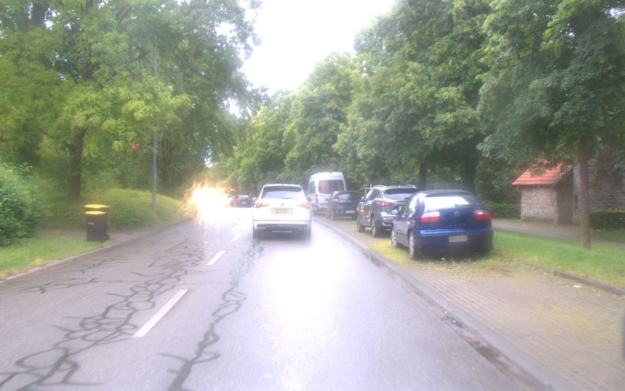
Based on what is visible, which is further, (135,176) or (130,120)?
(135,176)

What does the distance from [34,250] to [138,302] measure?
6905mm

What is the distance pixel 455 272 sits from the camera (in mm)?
10884

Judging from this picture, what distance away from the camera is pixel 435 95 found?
982 inches

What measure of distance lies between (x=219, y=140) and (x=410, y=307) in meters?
34.5

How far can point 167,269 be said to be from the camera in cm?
1156

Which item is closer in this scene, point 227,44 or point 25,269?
point 25,269

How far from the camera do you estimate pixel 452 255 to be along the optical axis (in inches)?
537

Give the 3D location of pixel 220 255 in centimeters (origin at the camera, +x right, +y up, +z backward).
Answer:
(-206, -128, -1369)

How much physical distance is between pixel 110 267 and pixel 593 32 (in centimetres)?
1353

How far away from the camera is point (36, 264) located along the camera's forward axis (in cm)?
1258

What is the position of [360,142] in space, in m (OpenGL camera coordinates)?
(2.24, 2.36, -28.63)

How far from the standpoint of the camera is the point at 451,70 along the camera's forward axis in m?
25.9

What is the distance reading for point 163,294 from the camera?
8813 mm

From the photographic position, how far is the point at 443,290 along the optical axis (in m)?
9.05

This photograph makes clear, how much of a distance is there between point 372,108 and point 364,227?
12.0m

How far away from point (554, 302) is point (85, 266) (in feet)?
29.7

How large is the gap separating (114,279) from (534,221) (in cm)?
3561

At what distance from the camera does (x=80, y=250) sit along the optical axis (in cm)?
1532

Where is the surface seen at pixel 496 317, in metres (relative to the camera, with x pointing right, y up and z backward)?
(2.13, -1.34, -7.10)

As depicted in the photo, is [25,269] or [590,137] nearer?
[25,269]

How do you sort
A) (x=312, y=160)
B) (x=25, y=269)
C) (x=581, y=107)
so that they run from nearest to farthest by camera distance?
(x=25, y=269) < (x=581, y=107) < (x=312, y=160)

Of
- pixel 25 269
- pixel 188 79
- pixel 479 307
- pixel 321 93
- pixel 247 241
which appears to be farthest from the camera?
pixel 321 93
